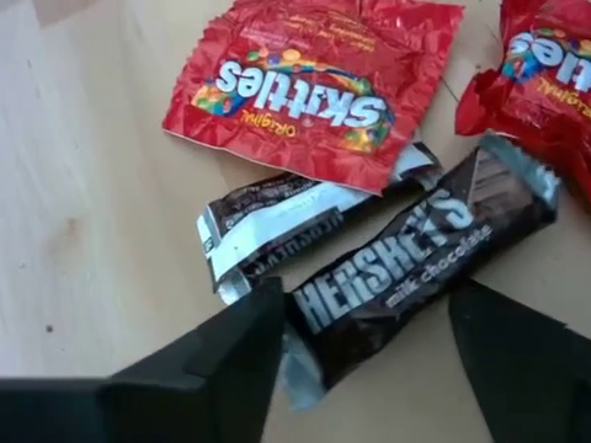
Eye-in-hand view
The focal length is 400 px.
Query: Which one is farther, camera-wise: the spot at (88,223) or the spot at (230,393)?
Result: spot at (88,223)
Query: Report the point-to-point distance between the spot at (230,393) and the spot at (452,395). I need it in mm. Just the number.
Result: 62
Query: Which is at less depth: the spot at (452,395) or the spot at (267,64)?
Result: spot at (452,395)
Query: Along the optical axis, what's the offset from the spot at (196,309) to the spot at (139,83)? I need it in mm. Just the number.
Result: 31
